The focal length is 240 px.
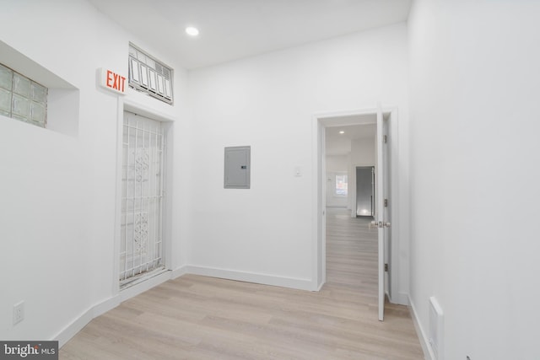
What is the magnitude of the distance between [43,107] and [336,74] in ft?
9.81

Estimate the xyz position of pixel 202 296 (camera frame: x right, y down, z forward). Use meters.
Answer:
(-0.80, 1.37, 2.81)

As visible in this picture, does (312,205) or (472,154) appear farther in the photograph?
(312,205)

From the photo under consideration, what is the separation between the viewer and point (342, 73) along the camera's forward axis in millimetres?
2875

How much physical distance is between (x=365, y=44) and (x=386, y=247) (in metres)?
2.41

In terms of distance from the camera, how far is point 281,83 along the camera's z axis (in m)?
3.16

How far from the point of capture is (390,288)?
270 centimetres

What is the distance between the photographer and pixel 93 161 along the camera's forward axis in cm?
235

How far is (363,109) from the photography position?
9.06 feet

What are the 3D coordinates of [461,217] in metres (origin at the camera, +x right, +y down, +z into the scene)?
(0.95, 0.19, 1.18)

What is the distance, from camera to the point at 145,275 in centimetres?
311

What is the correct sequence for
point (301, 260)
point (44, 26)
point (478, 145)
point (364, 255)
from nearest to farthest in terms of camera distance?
1. point (478, 145)
2. point (44, 26)
3. point (301, 260)
4. point (364, 255)

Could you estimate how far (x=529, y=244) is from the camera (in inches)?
28.3

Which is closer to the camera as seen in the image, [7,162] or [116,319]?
[7,162]

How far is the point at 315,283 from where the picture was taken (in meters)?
2.91

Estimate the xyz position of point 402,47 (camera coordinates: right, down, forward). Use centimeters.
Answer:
(146, -147, 264)

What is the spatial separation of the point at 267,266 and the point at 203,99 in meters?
2.59

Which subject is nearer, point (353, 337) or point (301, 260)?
point (353, 337)

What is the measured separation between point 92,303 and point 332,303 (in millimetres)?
2449

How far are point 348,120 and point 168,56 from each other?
2.62 m

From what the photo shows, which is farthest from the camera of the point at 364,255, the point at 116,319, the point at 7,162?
the point at 364,255

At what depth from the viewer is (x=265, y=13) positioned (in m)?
2.48

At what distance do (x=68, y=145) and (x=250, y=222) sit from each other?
2.10m
